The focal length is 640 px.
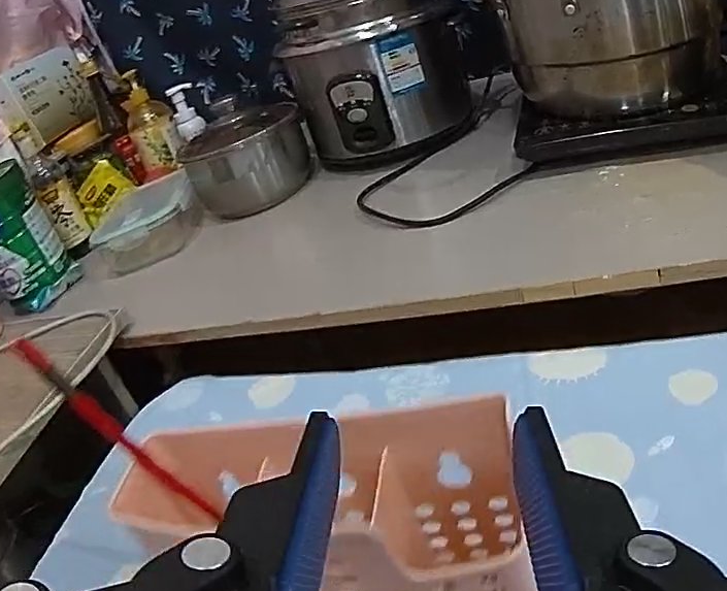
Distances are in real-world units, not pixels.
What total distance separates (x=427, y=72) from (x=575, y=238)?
346 millimetres

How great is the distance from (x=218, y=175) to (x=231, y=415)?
40.5 cm

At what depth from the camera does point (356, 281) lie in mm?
622

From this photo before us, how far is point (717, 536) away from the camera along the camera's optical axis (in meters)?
0.300

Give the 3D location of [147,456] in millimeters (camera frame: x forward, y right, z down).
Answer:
(305, -110, 81)

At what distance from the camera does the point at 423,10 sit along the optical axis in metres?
0.761

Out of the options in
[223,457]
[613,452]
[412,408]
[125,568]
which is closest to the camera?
[412,408]

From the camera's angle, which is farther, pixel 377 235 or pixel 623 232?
pixel 377 235

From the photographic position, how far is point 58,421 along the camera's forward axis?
0.732 m

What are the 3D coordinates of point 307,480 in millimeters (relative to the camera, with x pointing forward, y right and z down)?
(98, -9, 29)

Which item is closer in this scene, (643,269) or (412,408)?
(412,408)

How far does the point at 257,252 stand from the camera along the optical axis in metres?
0.763

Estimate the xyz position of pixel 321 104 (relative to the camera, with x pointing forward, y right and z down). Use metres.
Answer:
(0.813, -0.058, -0.249)

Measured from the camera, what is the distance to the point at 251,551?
8.2 centimetres

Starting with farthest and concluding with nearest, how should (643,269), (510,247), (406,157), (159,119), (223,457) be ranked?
(159,119)
(406,157)
(510,247)
(643,269)
(223,457)

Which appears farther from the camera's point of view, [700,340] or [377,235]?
[377,235]

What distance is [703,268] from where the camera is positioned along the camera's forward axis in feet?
1.509

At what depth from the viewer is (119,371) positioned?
749 millimetres

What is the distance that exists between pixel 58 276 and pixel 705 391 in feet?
2.769

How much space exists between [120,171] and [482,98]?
0.605 metres

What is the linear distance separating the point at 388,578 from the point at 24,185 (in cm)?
81.5

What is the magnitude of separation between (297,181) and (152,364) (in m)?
0.320

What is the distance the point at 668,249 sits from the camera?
48.9 cm
